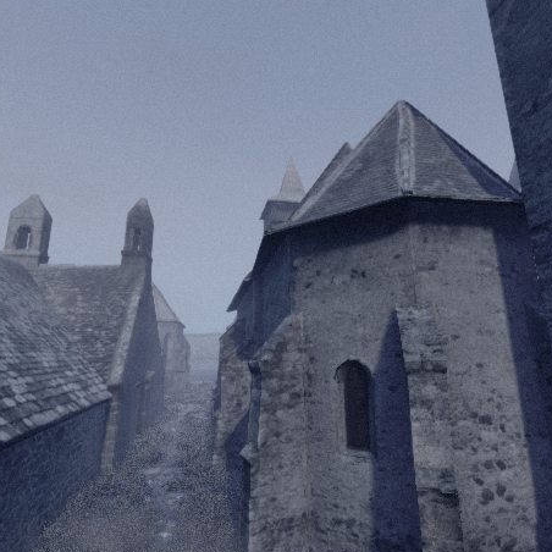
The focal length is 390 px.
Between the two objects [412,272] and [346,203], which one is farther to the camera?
[346,203]

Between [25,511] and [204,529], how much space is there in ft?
12.4

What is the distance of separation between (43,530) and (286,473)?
609cm

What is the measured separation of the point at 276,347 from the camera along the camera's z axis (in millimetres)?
9124

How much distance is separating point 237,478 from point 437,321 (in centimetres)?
930

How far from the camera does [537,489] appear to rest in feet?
24.4

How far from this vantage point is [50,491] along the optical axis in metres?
10.4

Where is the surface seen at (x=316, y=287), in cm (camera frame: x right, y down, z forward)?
(103, 25, 950)

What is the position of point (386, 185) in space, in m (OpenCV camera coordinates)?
(2.58, -2.13, 8.75)

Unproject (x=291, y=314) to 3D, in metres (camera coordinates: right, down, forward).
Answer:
(0.42, 0.93, 9.95)

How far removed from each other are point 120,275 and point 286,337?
15.2 m

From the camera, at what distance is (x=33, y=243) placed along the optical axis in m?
22.1

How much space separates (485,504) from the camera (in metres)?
7.24

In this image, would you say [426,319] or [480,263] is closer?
[426,319]

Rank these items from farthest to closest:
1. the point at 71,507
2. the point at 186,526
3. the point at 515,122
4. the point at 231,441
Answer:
the point at 231,441
the point at 71,507
the point at 186,526
the point at 515,122

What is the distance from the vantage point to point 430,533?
6148 mm

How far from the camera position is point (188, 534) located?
9518mm

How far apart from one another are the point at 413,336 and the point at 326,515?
4.42m

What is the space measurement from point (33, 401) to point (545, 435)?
36.7 feet

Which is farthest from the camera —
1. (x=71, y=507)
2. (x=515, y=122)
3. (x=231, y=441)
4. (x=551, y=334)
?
(x=231, y=441)

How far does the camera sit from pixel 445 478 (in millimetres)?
6247

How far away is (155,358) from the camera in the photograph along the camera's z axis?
1001 inches

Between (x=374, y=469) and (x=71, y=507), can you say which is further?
(x=71, y=507)
